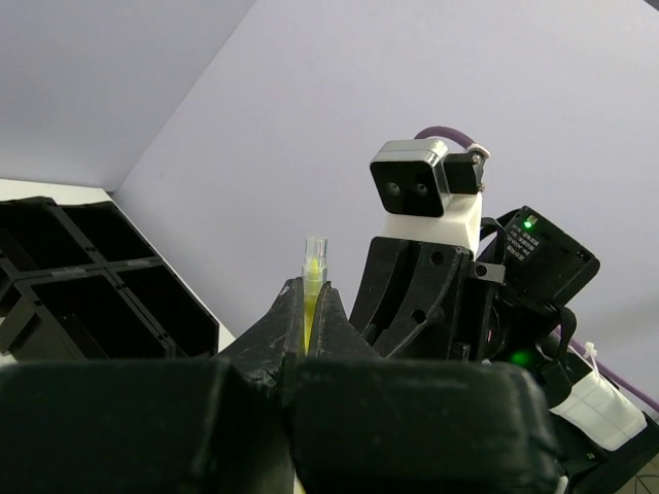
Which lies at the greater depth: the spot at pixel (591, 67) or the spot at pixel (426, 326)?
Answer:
The spot at pixel (591, 67).
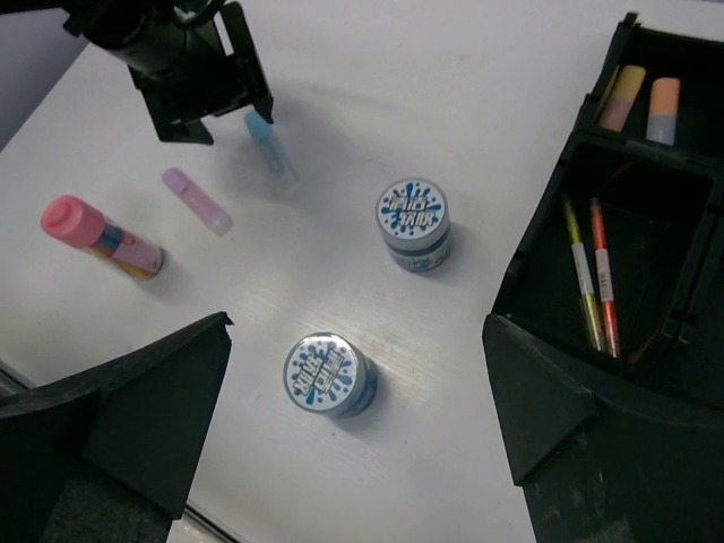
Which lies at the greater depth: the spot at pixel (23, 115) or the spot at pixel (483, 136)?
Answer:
The spot at pixel (23, 115).
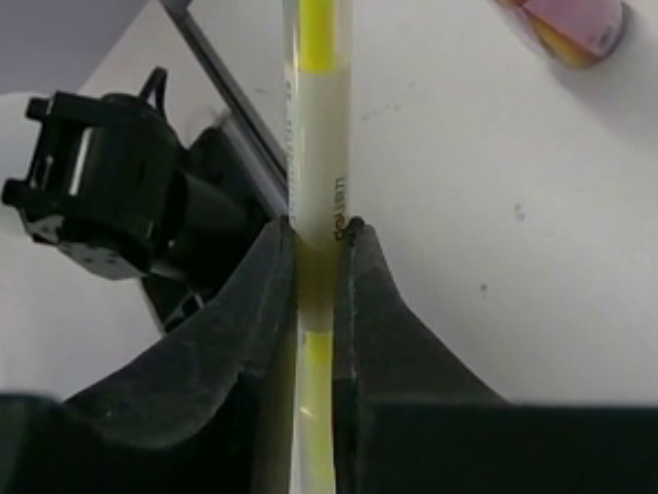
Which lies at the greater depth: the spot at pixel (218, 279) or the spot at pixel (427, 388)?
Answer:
The spot at pixel (218, 279).
